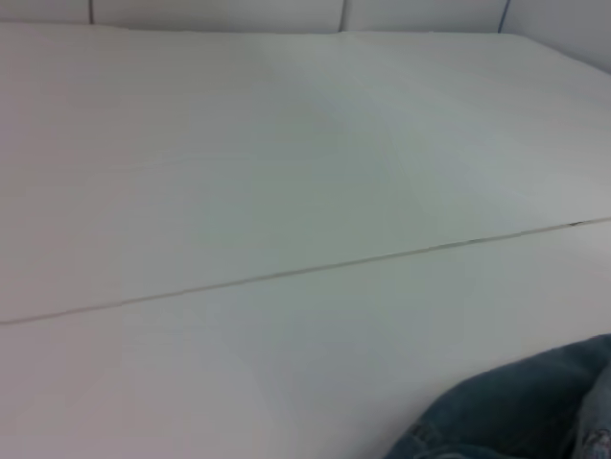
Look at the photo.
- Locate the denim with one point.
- 517,411
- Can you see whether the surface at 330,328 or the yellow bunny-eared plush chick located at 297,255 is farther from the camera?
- Not in frame
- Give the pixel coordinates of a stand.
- Stand not visible
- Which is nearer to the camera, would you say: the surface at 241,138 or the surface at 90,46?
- The surface at 241,138
